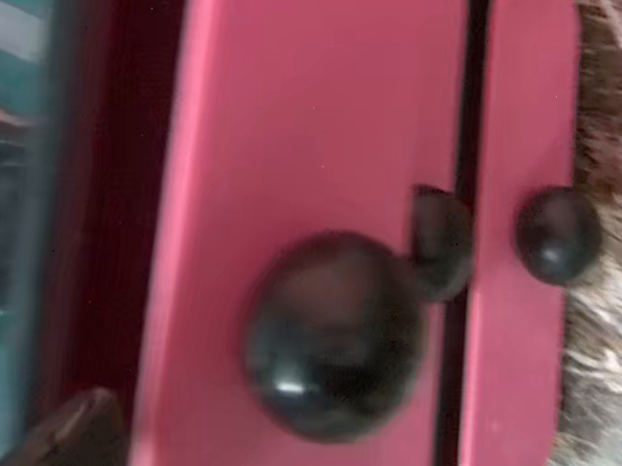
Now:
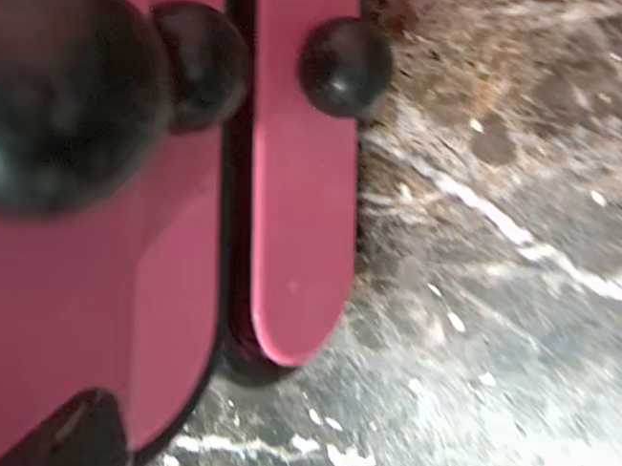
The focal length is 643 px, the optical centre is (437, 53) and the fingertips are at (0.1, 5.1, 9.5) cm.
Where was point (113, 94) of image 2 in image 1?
[390, 341]
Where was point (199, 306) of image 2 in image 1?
[418, 460]
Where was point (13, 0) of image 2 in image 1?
[325, 269]
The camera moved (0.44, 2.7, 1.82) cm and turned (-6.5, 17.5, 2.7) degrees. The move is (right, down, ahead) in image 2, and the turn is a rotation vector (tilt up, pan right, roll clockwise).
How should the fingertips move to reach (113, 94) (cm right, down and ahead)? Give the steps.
Match in image 1: (390, 341)
Lens distortion: small, but non-square pixels can throw off triangulation
Depth ≈ 8.6 cm
Right of the camera = (x - centre x) × depth / focal length = (113 - 437) × 8.6 / 643 = -4.3 cm
Down from the camera = (y - centre y) × depth / focal length = (94 - 53) × 8.6 / 643 = 0.5 cm
Offset = (right, down, depth) - fingertips = (-4.3, 0.5, 8.6) - (0.1, 5.1, 9.5) = (-4.4, -4.6, -0.9) cm
Is that point where the fingertips would close? no
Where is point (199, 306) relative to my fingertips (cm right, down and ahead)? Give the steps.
Match in image 1: (418, 460)
Lens distortion: small, but non-square pixels can throw off triangulation
Depth ≈ 16.7 cm
Right of the camera ≈ -6.2 cm
Down from the camera ≈ 6.1 cm
Offset = (right, down, depth) - fingertips = (-6.2, 6.1, 16.7) - (0.1, 5.1, 9.5) = (-6.3, 1.0, 7.2) cm
Is that point where the fingertips would close? no
